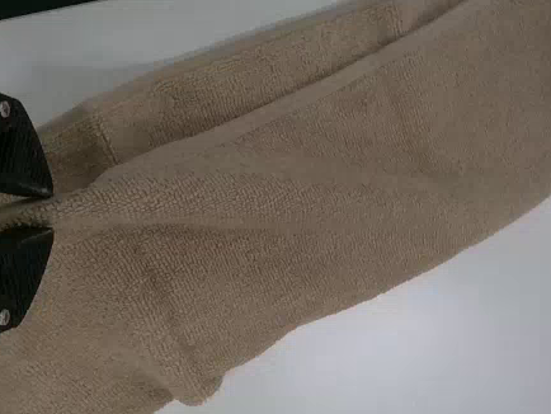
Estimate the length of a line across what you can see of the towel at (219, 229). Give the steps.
Physical size ≈ 16.2 cm
Edge pixels: (140, 79), (277, 339)
Size in pixels = √((277 - 140)² + (339 - 79)²) = 294 px
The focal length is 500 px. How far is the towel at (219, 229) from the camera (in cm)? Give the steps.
Depth = focal length · physical size / size in pixels = 500 · 16.2 / 294 = 27.6 cm
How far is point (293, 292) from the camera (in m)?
0.285
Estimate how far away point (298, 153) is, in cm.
27.8
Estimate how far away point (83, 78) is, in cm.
23.8
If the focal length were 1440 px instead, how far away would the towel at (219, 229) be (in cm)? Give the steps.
Depth = focal length · physical size / size in pixels = 1440 · 16.2 / 294 = 79.3 cm
